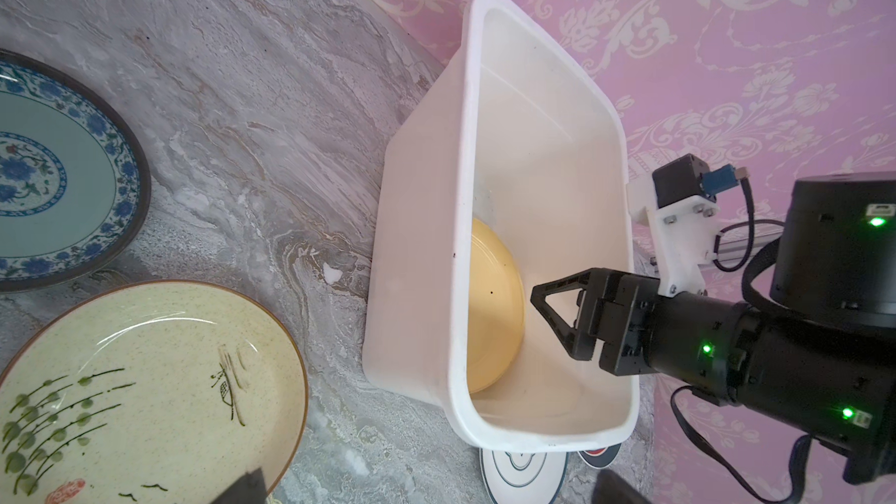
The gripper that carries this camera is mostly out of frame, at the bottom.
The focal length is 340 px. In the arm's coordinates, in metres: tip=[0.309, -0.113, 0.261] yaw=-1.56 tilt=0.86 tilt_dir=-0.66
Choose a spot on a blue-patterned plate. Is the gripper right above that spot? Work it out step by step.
Blue-patterned plate: pixel (28, 167)
Where the gripper would land: (256, 404)
Gap right in the image ≈ -0.152 m
Gap up in the image ≈ 0.157 m
Image right, in the arm's axes = (cos(yaw), sin(yaw)) = (cos(-1.56), sin(-1.56)) = (0.011, -1.000)
Image up, in the arm's axes = (-sin(yaw), cos(yaw)) = (1.000, 0.011)
Move = gap right × image right + gap up × image up = -0.152 × (0.011, -1.000) + 0.157 × (1.000, 0.011) = (0.155, 0.154) m
Goal = tip + move = (0.309, -0.113) + (0.155, 0.154) = (0.464, 0.041) m
Distance to move = √(0.155² + 0.154²) = 0.218 m
Lined up (within 0.02 m)? 0.218 ≥ 0.02, so no
